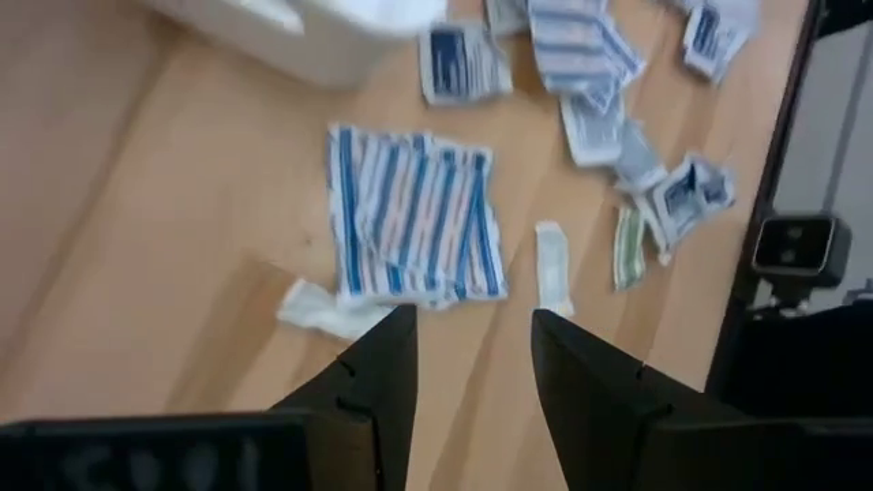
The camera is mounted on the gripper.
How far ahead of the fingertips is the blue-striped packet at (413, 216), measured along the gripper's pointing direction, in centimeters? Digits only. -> 12.0
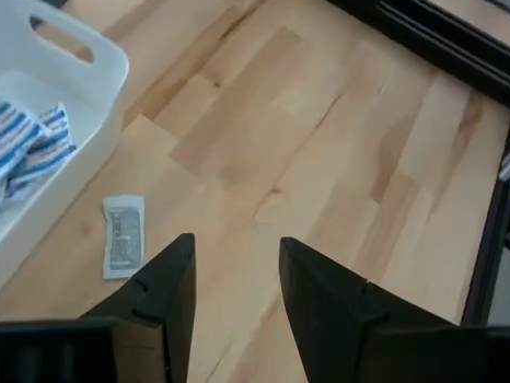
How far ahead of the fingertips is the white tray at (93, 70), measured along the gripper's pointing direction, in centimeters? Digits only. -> 18.0
